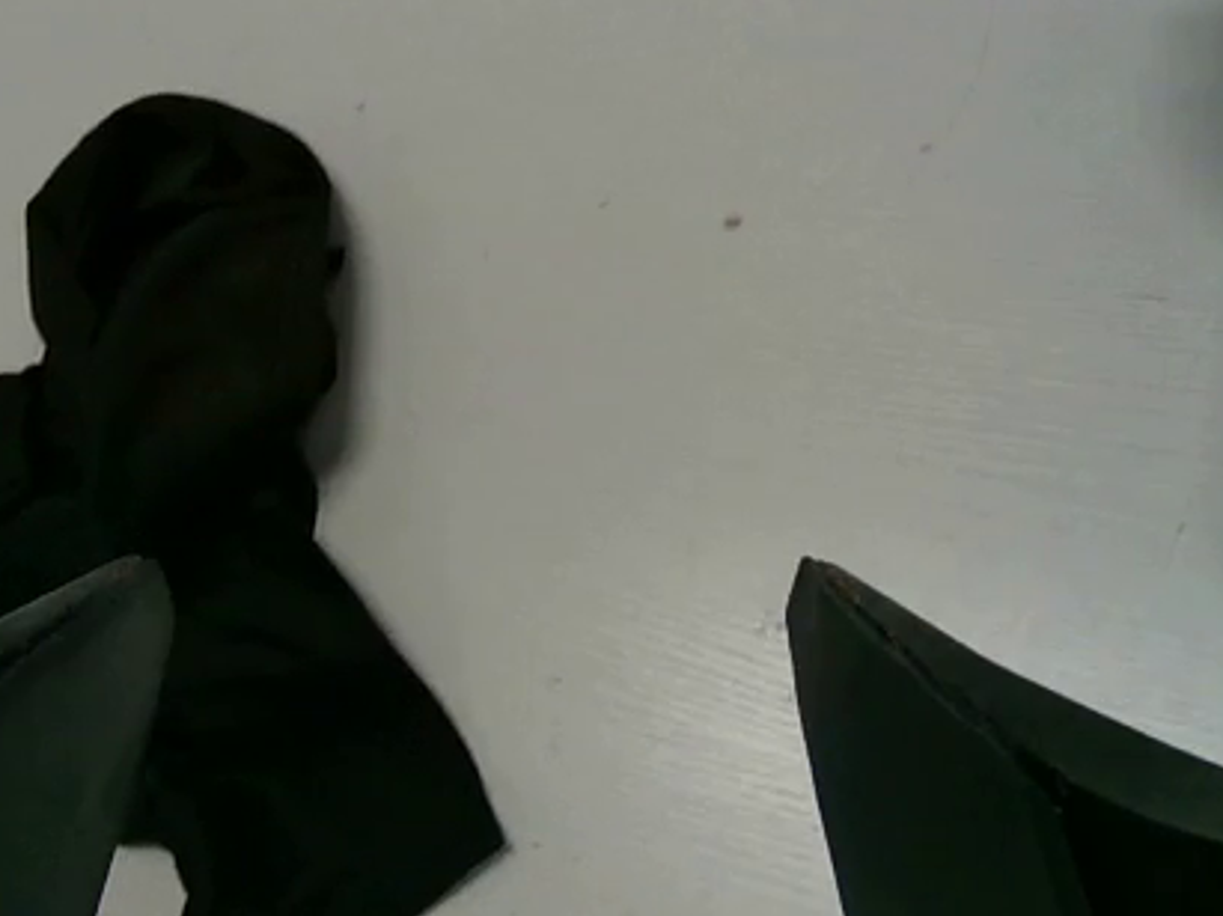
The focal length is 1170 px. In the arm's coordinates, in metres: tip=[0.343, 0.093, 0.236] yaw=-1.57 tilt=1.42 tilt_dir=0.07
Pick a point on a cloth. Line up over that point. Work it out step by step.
Cloth: at (310, 795)
Going straight down, the gripper lands at: (813, 876)
Offset right in the picture ~ -0.165 m
Offset up in the picture ~ 0.035 m
Picture right, in the arm's axes = (cos(yaw), sin(yaw)) = (cos(-1.57), sin(-1.57)) = (0.001, -1.000)
Picture up, in the arm's axes = (-sin(yaw), cos(yaw)) = (1.000, 0.001)
Move = offset right * picture right + offset up * picture up = -0.165 * (0.001, -1.000) + 0.035 * (1.000, 0.001) = (0.035, 0.165) m
Goal = tip + move = (0.343, 0.093) + (0.035, 0.165) = (0.378, 0.258) m
Distance to move = sqrt(0.035**2 + 0.165**2) = 0.169 m
Lined up before the move (within 0.02 m)? 0.169 >= 0.02, so no
